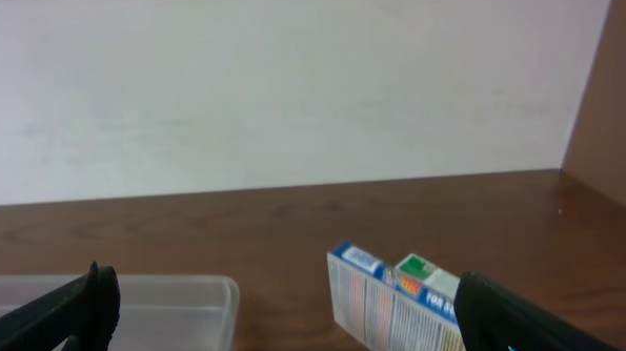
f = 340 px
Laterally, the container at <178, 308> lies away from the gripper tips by 10.3 centimetres to the left.
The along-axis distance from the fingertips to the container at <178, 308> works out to 16.7 centimetres.
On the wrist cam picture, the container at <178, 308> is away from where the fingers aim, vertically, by 18.0 centimetres down.
